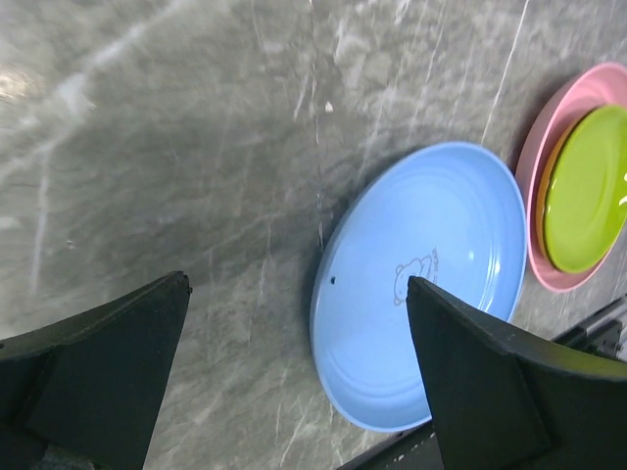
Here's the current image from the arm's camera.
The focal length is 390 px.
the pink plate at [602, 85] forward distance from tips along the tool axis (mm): 229
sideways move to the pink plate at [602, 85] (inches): right: 10
